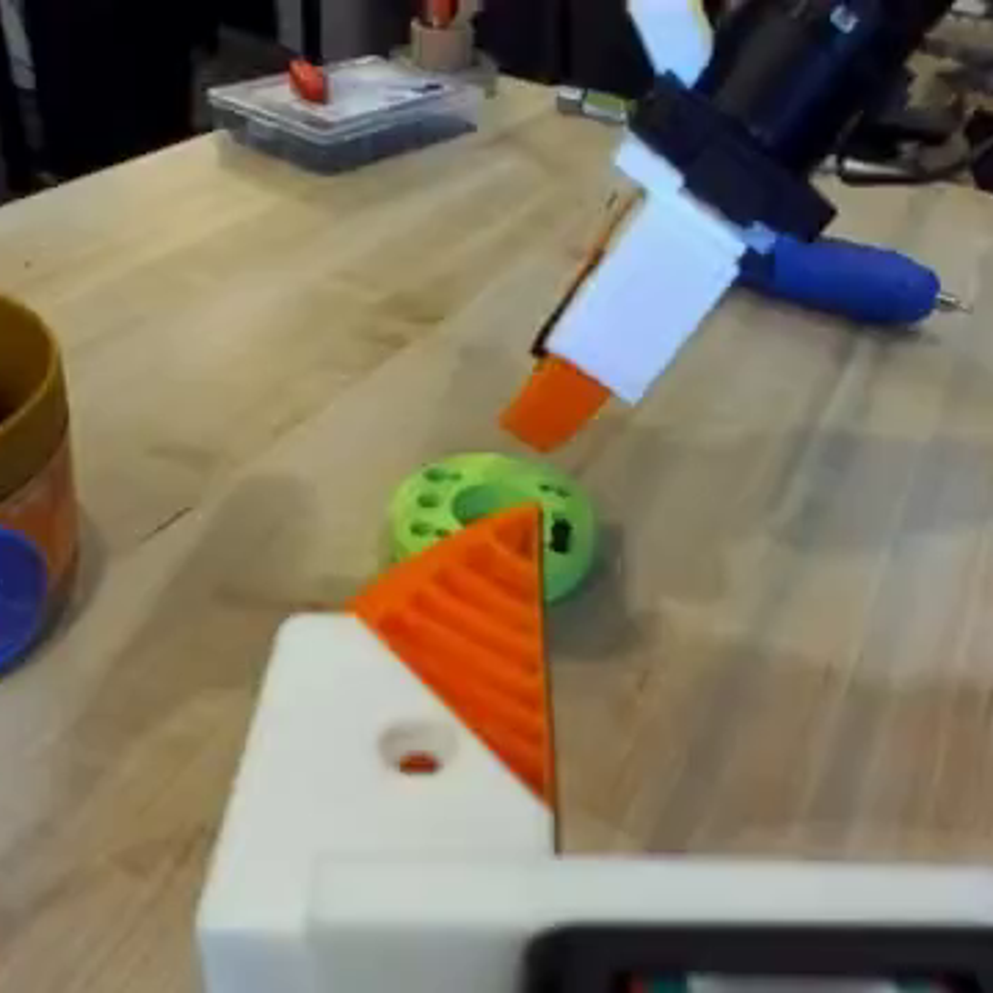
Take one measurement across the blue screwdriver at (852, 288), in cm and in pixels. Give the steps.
Real size ≈ 4.4 cm
Edge pixels: (846, 315), (863, 246)
Size in the image = √((863 − 846)² + (315 − 246)²) = 71 px
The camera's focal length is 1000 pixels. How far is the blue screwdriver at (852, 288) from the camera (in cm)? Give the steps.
Distance from the camera = focal length × real size ÷ size in the image = 1000 × 4.4 ÷ 71 = 62.0 cm
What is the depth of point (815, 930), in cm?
8.1
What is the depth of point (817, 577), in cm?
44.3
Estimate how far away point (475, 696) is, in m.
0.118
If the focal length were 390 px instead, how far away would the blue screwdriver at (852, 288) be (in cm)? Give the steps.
Distance from the camera = focal length × real size ÷ size in the image = 390 × 4.4 ÷ 71 = 24.2 cm
